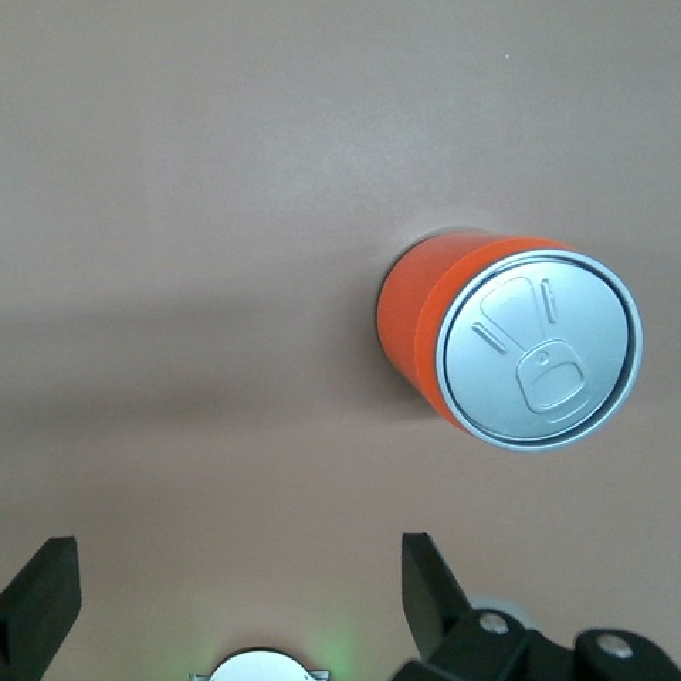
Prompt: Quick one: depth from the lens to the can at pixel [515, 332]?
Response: Its depth is about 42.5 cm.

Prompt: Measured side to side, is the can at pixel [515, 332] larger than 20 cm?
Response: No.

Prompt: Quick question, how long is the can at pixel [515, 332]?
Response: Around 24.6 cm, longest side.

